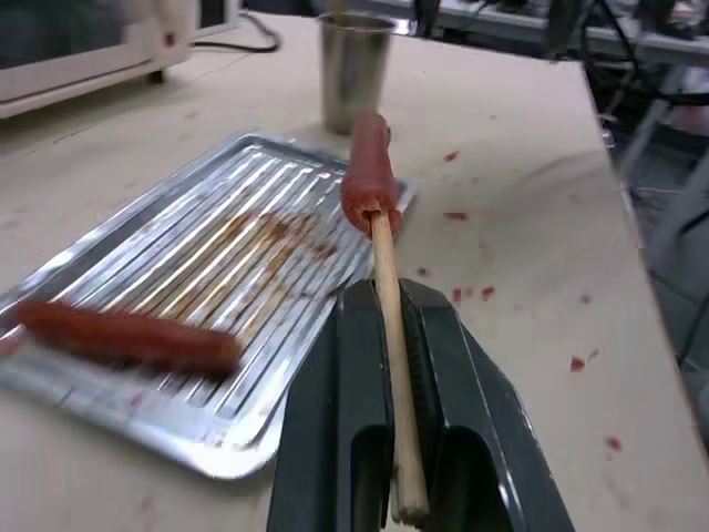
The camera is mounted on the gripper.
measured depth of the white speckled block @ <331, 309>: Can't see any white speckled block
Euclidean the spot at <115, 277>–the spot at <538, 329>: 8 in
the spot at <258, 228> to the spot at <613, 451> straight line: 8 in
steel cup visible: Y
